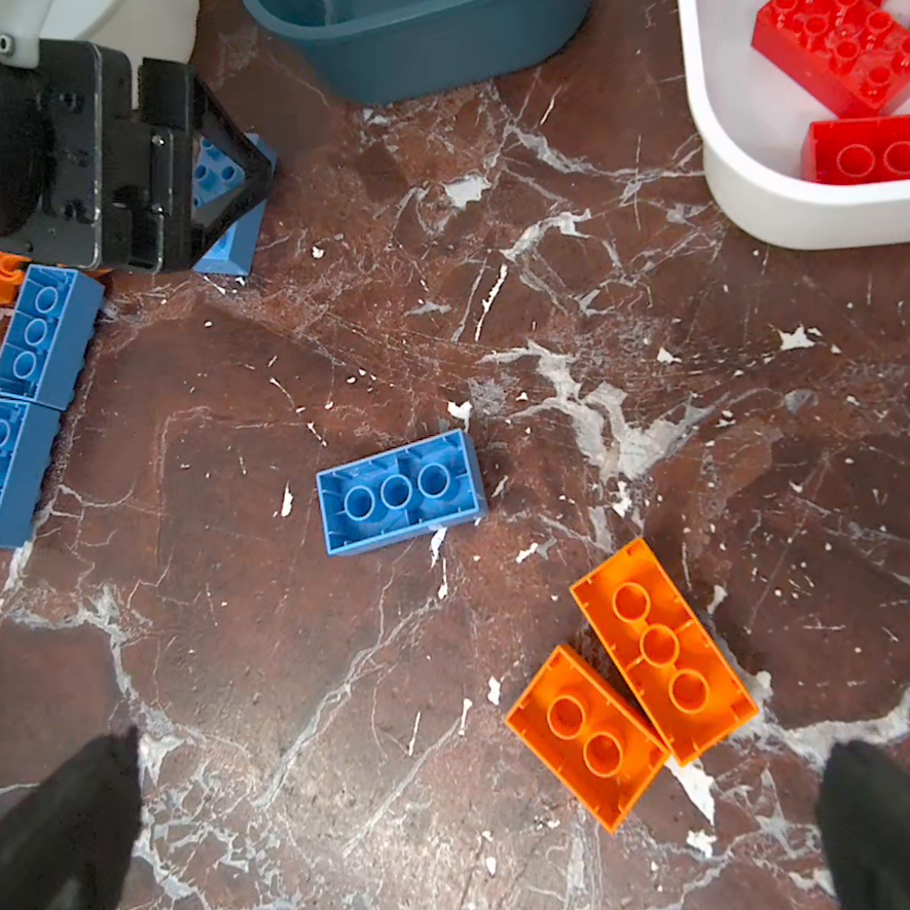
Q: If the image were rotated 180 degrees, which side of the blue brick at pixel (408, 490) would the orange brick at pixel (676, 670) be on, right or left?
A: left
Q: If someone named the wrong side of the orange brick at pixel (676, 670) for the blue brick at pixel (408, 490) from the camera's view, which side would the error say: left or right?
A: right
